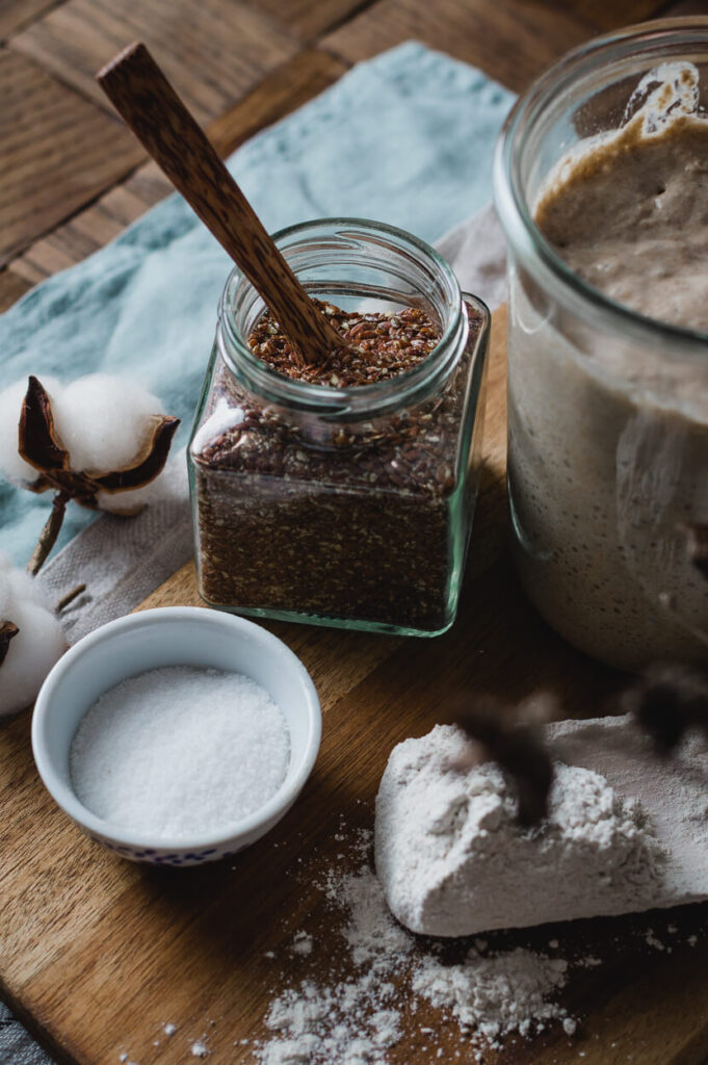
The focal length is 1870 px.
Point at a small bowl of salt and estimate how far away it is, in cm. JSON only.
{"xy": [177, 735], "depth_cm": 46.5}
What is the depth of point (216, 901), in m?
0.463
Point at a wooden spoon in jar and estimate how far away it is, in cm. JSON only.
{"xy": [214, 192], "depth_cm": 43.8}
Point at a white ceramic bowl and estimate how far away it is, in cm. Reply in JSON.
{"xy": [158, 652], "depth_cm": 48.0}
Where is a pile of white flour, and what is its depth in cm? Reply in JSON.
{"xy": [499, 857], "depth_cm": 43.3}
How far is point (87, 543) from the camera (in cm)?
54.3
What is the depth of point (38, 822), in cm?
47.7
